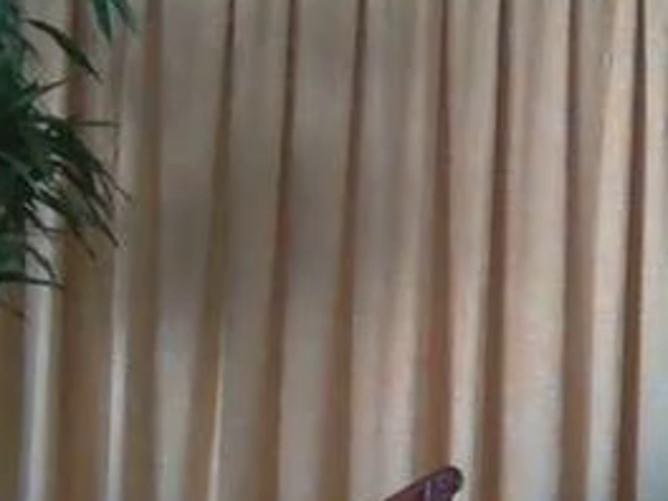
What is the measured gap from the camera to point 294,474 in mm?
2497

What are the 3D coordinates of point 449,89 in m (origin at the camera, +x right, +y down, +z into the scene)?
(0.295, -0.405, 2.551)

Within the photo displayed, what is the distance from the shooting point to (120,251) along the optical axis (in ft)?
8.56

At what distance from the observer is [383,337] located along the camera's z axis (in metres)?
2.50

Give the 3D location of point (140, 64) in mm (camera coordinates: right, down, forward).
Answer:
(-475, -463, 2669)

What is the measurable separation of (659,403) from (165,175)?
1361 mm

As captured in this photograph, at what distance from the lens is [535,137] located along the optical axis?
8.173 feet

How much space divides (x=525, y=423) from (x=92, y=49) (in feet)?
4.71

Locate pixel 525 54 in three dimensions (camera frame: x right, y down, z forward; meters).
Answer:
(0.484, -0.495, 2.527)

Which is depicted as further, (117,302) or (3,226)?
(117,302)

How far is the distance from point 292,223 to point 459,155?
1.487 ft

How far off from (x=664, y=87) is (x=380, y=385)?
1034 millimetres

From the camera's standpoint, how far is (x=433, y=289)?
8.189ft

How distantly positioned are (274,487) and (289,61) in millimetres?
1073

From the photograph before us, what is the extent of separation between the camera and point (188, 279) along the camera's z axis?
259.2 centimetres

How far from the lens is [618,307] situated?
2.41 metres

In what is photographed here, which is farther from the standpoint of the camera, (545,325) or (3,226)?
(545,325)

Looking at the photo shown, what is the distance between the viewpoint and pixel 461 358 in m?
2.46

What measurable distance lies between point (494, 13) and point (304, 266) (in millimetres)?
797

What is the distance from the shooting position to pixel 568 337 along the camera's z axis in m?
2.42

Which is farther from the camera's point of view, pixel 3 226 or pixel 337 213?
pixel 337 213
